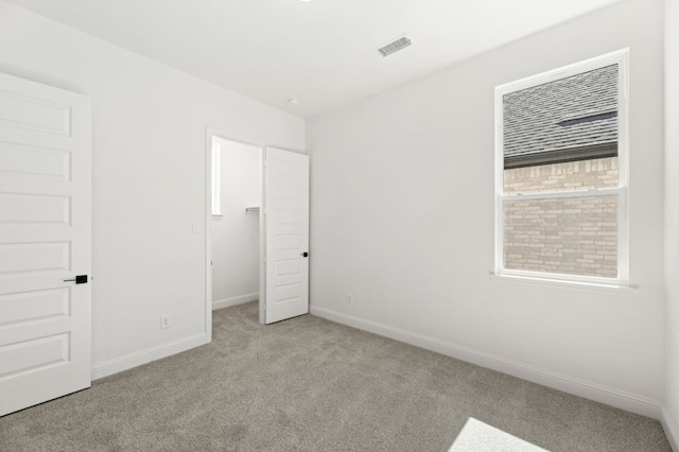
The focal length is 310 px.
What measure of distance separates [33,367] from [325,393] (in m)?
2.11

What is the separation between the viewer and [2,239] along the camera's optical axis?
6.87ft

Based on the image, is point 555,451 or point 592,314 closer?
point 555,451

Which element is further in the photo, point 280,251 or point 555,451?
point 280,251

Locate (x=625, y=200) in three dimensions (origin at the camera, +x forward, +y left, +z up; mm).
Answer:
(2199, -2056, 187)

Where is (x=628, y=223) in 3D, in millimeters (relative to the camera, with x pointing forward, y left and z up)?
(2158, -2040, 19)

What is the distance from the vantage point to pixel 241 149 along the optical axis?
16.5ft

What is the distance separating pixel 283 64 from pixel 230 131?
3.44 feet

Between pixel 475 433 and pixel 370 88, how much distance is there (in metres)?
3.37

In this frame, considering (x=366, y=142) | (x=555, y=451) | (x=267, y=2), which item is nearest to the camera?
(x=555, y=451)

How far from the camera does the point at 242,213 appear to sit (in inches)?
201

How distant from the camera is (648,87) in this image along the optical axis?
82.3 inches

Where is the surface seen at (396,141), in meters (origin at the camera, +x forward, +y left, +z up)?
(3.49, -0.65, 0.96)

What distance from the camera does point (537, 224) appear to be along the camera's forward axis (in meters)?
2.61

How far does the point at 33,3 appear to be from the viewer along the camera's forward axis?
222 centimetres

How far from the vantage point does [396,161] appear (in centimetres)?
350

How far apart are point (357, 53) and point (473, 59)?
112cm

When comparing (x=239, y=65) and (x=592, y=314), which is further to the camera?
(x=239, y=65)

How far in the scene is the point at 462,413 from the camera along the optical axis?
84.3 inches

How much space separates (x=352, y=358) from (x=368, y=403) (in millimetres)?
763

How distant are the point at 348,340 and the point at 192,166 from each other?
101 inches

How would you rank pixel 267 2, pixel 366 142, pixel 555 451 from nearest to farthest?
pixel 555 451
pixel 267 2
pixel 366 142

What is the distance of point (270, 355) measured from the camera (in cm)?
303
